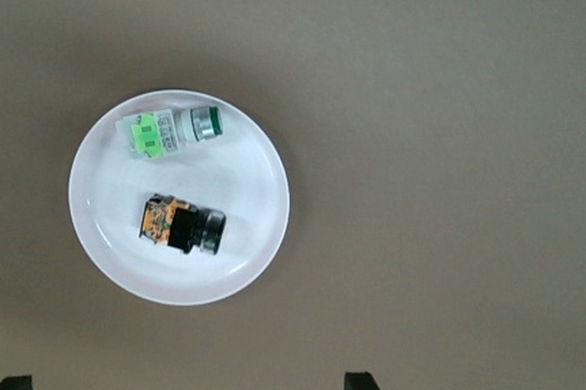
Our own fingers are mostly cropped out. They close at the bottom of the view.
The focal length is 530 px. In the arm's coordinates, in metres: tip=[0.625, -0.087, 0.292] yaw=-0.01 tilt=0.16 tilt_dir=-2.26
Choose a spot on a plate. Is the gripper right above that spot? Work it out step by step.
Plate: at (230, 173)
Going straight down, the gripper lands at: (240, 182)
Gap right in the image ≈ -0.008 m
Gap up in the image ≈ 0.008 m
Image right, in the arm's axes = (cos(yaw), sin(yaw)) = (cos(-0.01), sin(-0.01)) = (1.000, -0.010)
Image up, in the arm's axes = (-sin(yaw), cos(yaw)) = (0.010, 1.000)
Move = gap right × image right + gap up × image up = -0.008 × (1.000, -0.010) + 0.008 × (0.010, 1.000) = (-0.008, 0.008) m
New position = tip + move = (0.625, -0.087) + (-0.008, 0.008) = (0.617, -0.079) m
Length of the move = √((-0.008)² + 0.008²) = 0.011 m
Lined up (within 0.02 m)? 0.011 < 0.02, so yes
